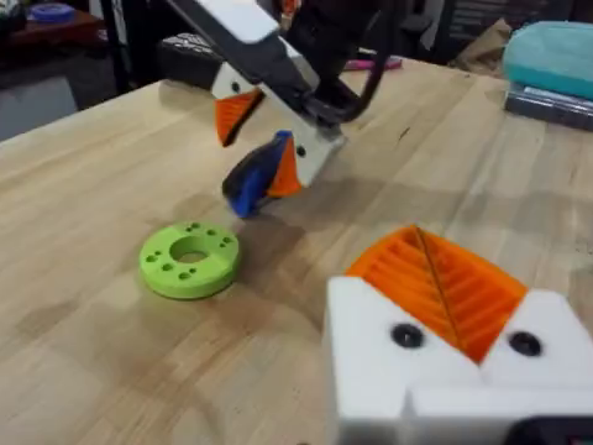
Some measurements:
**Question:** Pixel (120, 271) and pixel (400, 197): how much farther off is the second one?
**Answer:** Approx. 0.114 m

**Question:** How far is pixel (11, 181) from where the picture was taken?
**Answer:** Approx. 0.520 m

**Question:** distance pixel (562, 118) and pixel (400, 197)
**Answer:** Approx. 0.371 m

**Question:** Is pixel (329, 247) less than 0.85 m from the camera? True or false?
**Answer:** True

